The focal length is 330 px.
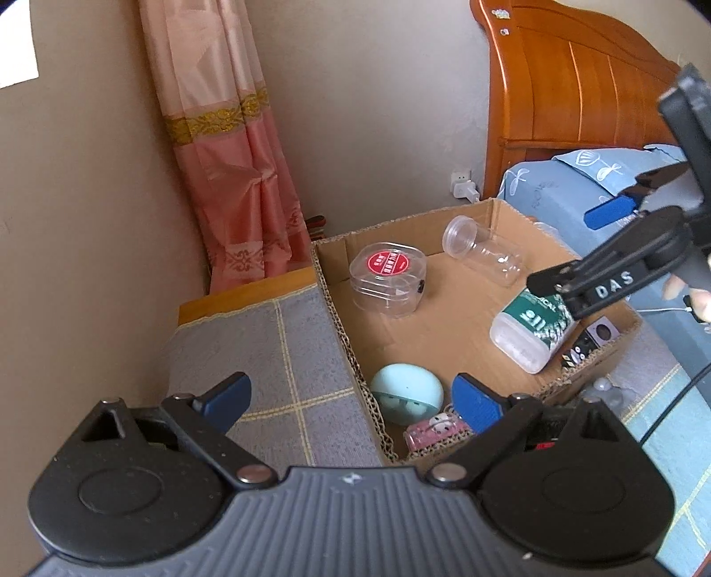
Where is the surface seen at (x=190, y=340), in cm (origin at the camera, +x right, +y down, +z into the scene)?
(-18.6, 4.9, 34.8)

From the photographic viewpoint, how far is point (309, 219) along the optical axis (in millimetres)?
1056

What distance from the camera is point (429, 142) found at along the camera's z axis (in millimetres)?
995

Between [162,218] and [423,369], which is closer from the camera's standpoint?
[423,369]

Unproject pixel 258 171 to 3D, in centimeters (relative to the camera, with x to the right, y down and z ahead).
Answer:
(-19.5, -26.1, 63.5)

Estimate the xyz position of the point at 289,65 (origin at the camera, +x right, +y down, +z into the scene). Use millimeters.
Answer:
(-173, -640, 736)

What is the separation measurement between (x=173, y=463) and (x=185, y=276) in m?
0.60

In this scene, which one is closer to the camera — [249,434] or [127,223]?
[249,434]

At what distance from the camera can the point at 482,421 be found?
4.11 inches

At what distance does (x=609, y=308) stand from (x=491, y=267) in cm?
14.4

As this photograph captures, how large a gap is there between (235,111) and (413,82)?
60.7cm

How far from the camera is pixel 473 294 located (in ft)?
1.13

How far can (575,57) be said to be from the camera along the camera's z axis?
2.331ft

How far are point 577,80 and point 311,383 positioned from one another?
48.76 inches

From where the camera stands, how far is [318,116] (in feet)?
2.81

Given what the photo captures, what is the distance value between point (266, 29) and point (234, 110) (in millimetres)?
402

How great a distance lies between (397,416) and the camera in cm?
23.6

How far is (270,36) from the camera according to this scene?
2.192 ft

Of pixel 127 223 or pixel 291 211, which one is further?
pixel 291 211

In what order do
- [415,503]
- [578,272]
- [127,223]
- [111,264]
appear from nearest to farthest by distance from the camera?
[415,503], [578,272], [111,264], [127,223]

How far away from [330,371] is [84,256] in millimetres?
292

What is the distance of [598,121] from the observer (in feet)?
2.75

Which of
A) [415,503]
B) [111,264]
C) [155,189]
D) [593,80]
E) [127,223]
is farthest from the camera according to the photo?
[593,80]
